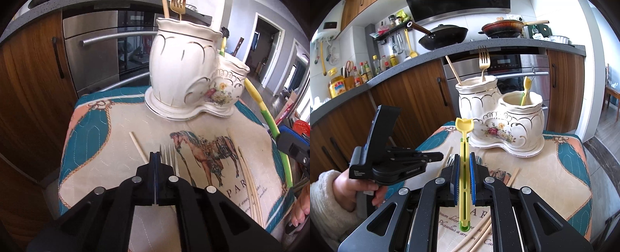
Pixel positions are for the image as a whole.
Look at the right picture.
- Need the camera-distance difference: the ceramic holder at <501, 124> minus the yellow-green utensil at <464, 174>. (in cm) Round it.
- approximately 10 cm
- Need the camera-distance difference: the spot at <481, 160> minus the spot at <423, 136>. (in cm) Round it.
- approximately -45 cm
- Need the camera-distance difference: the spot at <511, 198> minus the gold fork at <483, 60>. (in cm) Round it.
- approximately -17 cm
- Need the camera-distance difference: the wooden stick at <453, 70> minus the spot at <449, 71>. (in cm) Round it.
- approximately -29 cm
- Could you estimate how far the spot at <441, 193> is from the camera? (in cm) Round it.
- approximately 7 cm
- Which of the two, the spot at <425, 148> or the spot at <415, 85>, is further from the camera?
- the spot at <415, 85>
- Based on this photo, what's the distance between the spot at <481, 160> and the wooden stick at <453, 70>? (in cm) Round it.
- approximately 20 cm
